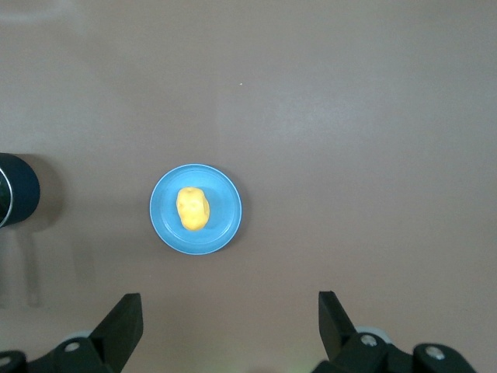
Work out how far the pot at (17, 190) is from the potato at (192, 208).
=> 35.2 cm
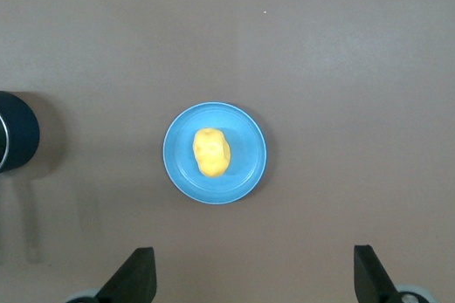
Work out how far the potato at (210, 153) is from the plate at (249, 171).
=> 8.9 cm
